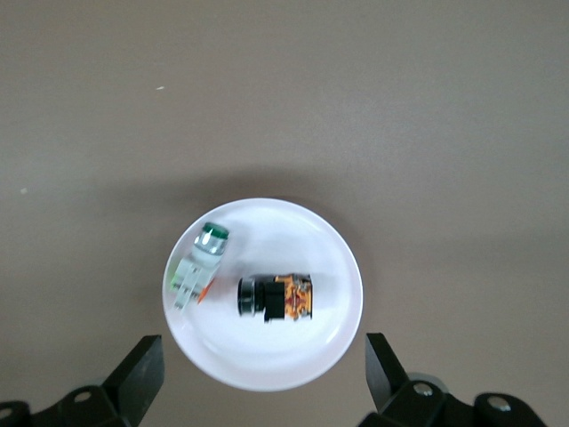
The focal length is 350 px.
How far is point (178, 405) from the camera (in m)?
0.354
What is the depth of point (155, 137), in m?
0.317
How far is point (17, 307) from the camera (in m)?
0.346
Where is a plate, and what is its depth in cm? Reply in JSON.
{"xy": [277, 237], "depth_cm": 32.1}
